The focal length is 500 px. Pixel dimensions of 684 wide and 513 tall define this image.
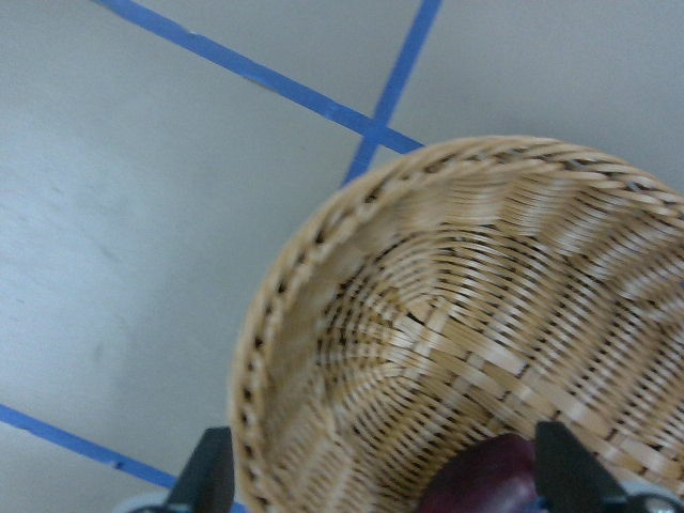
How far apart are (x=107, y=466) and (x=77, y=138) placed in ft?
0.619

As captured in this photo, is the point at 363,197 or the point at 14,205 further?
the point at 14,205

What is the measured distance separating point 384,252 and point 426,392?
0.277ft

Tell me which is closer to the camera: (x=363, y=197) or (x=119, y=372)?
(x=363, y=197)

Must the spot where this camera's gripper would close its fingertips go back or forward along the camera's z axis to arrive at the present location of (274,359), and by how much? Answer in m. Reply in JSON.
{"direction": "forward", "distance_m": 0.063}

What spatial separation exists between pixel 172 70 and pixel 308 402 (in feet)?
0.626

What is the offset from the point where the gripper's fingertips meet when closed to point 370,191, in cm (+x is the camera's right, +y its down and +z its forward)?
(-0.1, -8.4, 4.6)

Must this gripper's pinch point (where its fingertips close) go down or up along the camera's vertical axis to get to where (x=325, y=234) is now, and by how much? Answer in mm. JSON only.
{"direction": "up", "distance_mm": 67}

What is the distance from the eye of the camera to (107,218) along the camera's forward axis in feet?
0.887

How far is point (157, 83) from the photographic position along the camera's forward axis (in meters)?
0.261

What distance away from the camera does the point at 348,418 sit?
0.928 feet

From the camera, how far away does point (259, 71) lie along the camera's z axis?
261 mm

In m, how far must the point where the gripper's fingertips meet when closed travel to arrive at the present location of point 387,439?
0.133

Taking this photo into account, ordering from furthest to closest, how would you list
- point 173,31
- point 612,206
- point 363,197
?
point 173,31 → point 612,206 → point 363,197

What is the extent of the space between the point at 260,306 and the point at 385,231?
7.9 cm

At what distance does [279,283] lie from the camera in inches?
8.28

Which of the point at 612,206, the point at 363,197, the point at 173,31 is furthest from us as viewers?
the point at 173,31

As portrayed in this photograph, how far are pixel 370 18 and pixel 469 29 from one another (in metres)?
0.053

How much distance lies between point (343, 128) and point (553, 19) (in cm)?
12.4

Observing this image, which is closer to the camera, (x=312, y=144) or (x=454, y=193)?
(x=454, y=193)

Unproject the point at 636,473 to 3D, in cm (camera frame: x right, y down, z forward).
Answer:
(17.4, 13.0, 29.5)

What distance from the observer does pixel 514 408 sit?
0.285m

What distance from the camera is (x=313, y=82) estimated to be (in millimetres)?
263

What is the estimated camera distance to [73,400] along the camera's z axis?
0.285 meters

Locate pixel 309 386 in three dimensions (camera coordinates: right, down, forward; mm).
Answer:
(-19, 71, 272)

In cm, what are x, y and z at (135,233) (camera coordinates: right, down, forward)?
(-11.4, -1.3, 27.2)

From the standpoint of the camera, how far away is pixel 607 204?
22.6 cm
